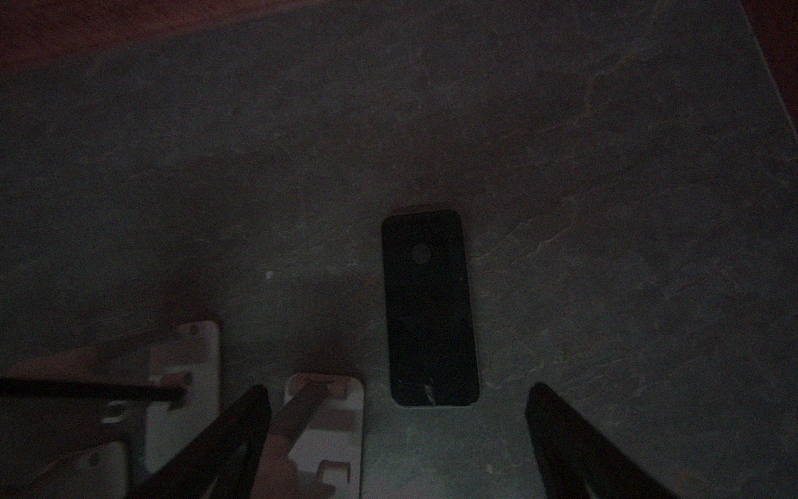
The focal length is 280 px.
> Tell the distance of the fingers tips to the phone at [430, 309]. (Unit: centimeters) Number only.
13.7
